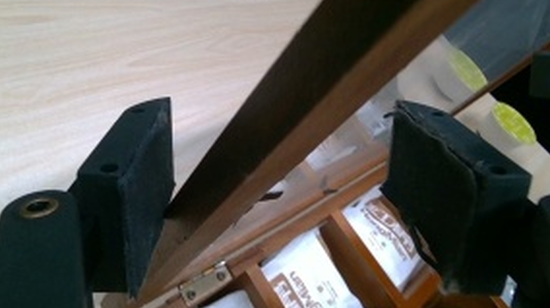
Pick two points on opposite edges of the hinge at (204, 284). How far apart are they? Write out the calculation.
Physical span: about 2.2 cm
Endpoints: (182, 298), (227, 271)
Span in the image = sqrt((227 - 182)^2 + (298 - 271)^2) = 52 px
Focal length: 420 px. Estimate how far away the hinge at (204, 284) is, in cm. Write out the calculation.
Distance from the camera = focal length * physical span / span in the image = 420 * 2.2 / 52 = 17.8 cm
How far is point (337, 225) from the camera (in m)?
0.23
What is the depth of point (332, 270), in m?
0.22
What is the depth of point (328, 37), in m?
0.06
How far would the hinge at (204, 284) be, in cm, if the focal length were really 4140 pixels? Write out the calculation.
Distance from the camera = focal length * physical span / span in the image = 4140 * 2.2 / 52 = 175.2 cm
